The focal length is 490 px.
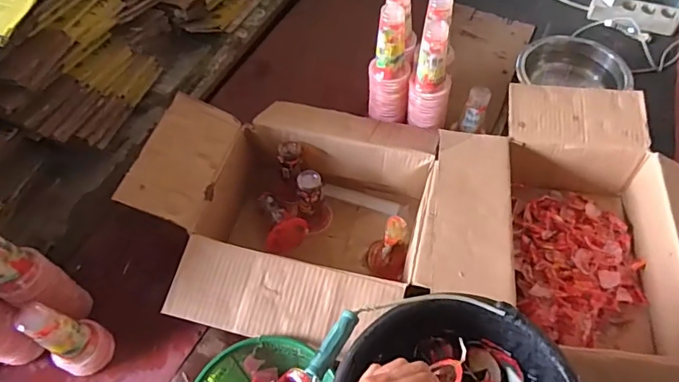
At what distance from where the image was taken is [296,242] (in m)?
0.839

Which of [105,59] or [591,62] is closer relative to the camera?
[105,59]

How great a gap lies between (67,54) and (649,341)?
102.9 centimetres

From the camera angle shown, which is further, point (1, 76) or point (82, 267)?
point (82, 267)

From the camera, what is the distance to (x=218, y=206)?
82.2cm

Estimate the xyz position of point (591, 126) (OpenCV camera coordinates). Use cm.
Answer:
(43.2, -11.1, 81.5)

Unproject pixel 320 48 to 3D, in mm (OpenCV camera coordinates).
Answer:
(-46, -356, 1222)

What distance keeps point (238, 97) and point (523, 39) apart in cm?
68.4

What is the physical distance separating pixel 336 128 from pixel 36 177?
0.512 meters

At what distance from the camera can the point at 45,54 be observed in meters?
0.778

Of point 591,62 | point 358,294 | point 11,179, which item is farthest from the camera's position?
point 591,62

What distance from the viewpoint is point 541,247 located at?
2.680 ft

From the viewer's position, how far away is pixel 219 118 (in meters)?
0.823

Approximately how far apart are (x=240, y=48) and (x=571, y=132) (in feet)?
2.393

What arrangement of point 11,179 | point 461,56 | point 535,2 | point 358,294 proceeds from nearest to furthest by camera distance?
point 358,294 < point 11,179 < point 461,56 < point 535,2

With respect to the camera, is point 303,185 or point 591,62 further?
point 591,62

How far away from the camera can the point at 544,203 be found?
87.0 cm

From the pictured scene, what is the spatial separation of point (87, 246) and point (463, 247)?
24.64 inches

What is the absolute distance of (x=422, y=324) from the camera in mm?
617

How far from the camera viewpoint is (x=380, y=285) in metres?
0.694

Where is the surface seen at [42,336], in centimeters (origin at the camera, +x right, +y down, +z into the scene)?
(-38.8, 19.0, 65.4)

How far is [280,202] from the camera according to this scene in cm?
86.9

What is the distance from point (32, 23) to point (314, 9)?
2.146ft
